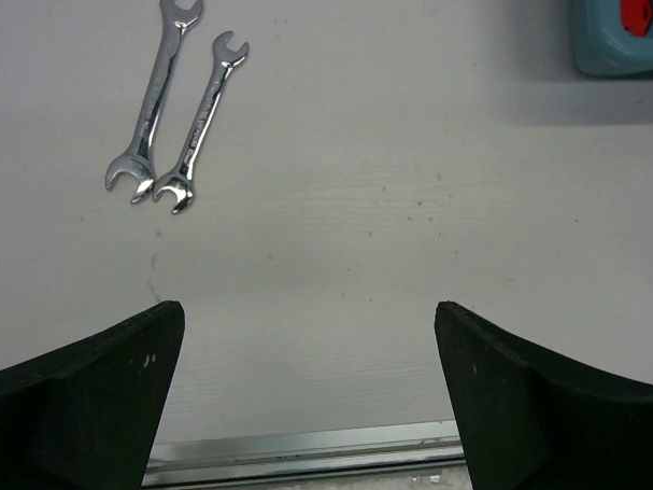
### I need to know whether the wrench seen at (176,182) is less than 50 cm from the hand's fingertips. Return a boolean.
true

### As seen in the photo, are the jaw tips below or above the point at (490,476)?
above

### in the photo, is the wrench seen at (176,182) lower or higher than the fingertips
higher

